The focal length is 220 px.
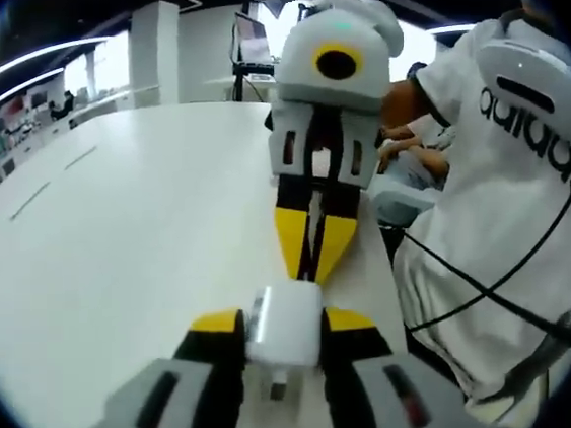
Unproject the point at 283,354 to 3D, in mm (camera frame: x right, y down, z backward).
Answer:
(0, 62, -80)

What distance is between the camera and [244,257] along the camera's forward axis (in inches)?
6.44

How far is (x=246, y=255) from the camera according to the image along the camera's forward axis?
16.6cm

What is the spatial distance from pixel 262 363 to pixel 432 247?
294 mm

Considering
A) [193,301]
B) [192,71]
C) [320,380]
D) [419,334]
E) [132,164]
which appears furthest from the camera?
[192,71]

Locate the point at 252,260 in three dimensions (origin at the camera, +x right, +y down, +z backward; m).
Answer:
(-0.026, 0.036, -0.162)

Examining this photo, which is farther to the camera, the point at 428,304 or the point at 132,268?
the point at 428,304

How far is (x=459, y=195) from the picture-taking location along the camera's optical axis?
0.777ft

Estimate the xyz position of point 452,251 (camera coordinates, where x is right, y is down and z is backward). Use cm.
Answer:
(22.0, 4.9, -21.3)

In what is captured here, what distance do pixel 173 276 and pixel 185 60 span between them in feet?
17.938

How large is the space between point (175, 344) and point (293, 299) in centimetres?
8.0

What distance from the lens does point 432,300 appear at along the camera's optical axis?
0.227 meters

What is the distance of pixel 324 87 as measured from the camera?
11.8 centimetres

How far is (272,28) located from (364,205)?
15.283 feet

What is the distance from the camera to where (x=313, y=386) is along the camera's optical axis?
90 mm

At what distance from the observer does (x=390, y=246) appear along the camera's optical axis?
0.381 m

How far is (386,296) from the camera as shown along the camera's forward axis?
0.465ft

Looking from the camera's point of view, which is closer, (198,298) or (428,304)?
(198,298)

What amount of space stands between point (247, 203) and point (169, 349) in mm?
157

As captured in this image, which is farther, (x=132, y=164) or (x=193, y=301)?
(x=132, y=164)

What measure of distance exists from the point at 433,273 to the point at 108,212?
1.390ft

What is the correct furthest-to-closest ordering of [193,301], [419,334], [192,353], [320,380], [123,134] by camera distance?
[123,134] > [419,334] > [193,301] > [320,380] > [192,353]

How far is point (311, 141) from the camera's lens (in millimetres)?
148
